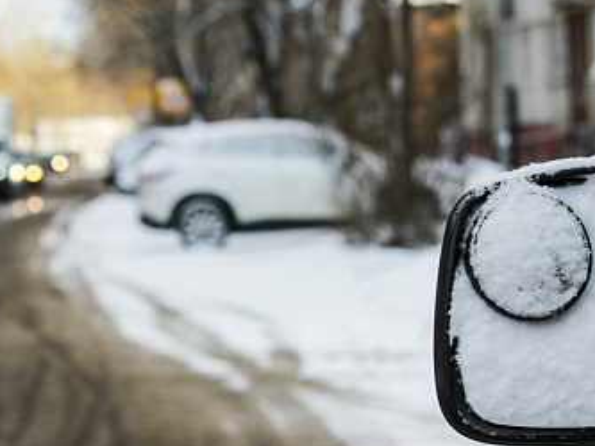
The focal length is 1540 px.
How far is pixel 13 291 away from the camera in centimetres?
1537

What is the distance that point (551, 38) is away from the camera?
35384 millimetres

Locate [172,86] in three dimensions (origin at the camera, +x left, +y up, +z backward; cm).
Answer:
(326, 356, -4027)

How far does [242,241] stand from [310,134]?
2.37 m

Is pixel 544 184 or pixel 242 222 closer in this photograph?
pixel 544 184

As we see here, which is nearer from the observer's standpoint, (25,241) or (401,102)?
(401,102)

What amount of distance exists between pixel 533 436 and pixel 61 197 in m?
42.0

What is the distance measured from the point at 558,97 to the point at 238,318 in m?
22.7

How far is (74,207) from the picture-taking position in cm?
3540

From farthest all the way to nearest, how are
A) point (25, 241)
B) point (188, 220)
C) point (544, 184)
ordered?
point (25, 241) → point (188, 220) → point (544, 184)

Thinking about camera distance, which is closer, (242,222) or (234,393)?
(234,393)

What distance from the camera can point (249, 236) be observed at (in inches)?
828

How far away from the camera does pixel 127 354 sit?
10.7 metres

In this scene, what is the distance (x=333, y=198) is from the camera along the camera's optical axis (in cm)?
1745

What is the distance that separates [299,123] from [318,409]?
11752 millimetres

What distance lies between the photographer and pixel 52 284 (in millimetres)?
16024

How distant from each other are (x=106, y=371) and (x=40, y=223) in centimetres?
1904

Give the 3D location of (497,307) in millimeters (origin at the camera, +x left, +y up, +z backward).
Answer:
(-177, -75, -1363)

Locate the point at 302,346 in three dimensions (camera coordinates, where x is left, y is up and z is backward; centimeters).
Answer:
(-4, -88, -1096)

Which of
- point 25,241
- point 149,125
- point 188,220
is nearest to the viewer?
point 188,220

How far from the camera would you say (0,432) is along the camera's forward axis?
7.75 m

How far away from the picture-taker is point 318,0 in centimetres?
3126

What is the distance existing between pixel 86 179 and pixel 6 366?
2179 inches
